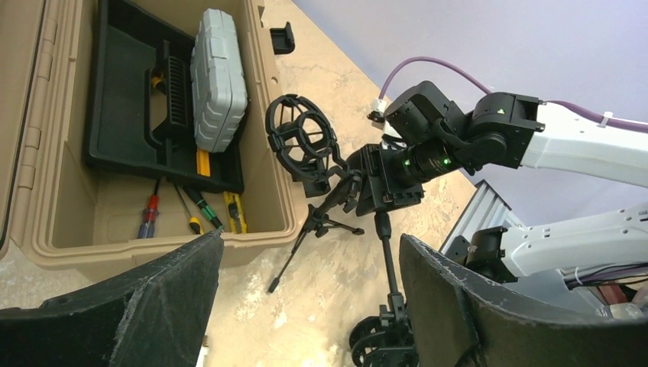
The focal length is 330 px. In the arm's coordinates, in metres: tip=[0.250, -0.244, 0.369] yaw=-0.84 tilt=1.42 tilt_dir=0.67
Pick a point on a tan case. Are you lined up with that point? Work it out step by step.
Tan case: pixel (70, 217)
Going straight down, the gripper lands at: (216, 340)
Error right in the picture ≈ -0.168 m
Error up in the picture ≈ 0.084 m
Picture right, in the arm's axes = (cos(yaw), sin(yaw)) = (cos(-0.84), sin(-0.84)) = (0.667, -0.745)
Picture up, in the arm's axes = (-sin(yaw), cos(yaw)) = (0.745, 0.667)
Move = error right × picture right + error up × picture up = -0.168 × (0.667, -0.745) + 0.084 × (0.745, 0.667) = (-0.049, 0.181) m
New position = tip + move = (0.250, -0.244) + (-0.049, 0.181) = (0.201, -0.063) m
Length of the move = √((-0.049)² + 0.181²) = 0.188 m
Lined up (within 0.02 m)? 0.188 ≥ 0.02, so no
